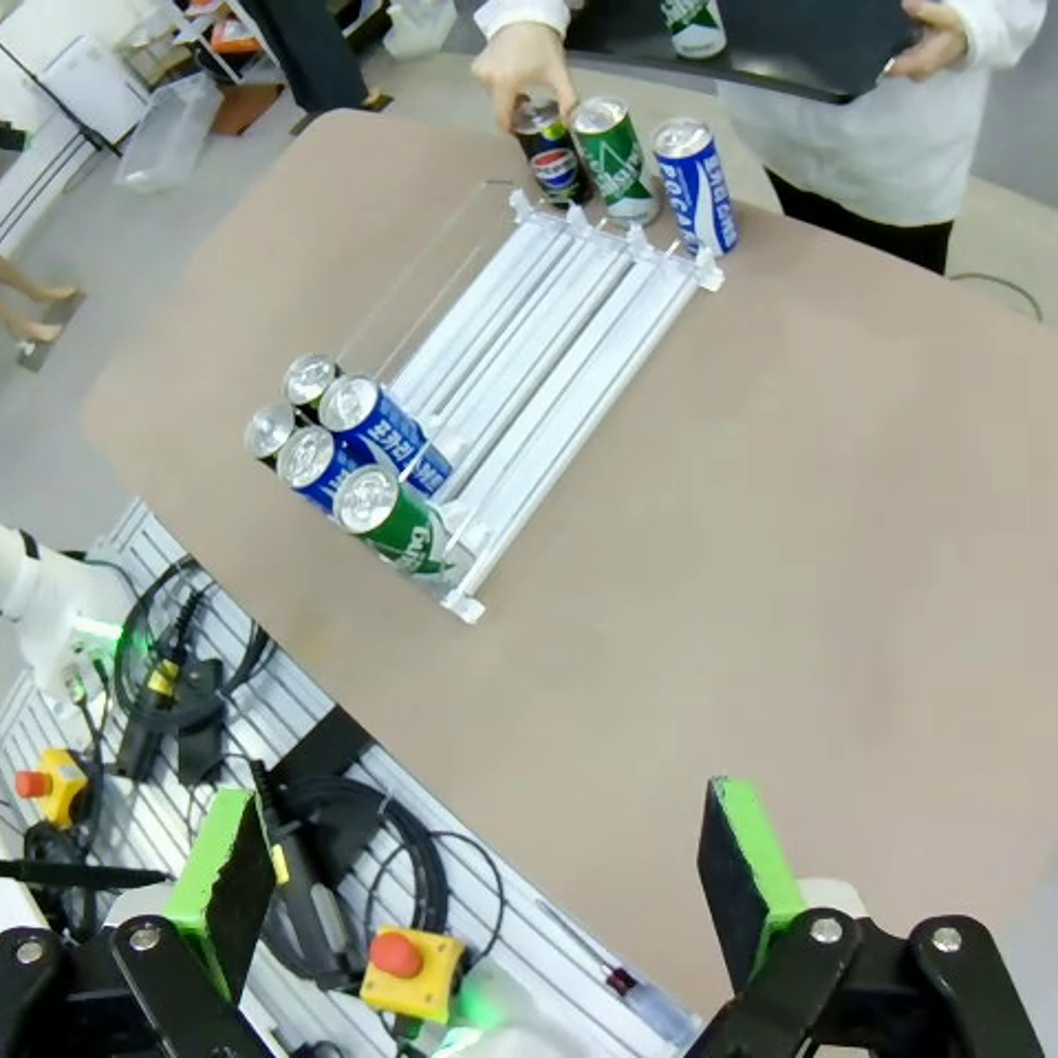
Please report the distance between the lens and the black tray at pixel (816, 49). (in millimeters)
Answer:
Roughly 586 millimeters.
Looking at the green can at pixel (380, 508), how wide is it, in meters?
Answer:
Roughly 0.051 meters.
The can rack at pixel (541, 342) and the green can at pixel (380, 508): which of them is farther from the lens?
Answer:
The can rack.
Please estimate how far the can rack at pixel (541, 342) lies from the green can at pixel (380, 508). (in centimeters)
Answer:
Roughly 26.5 centimeters.
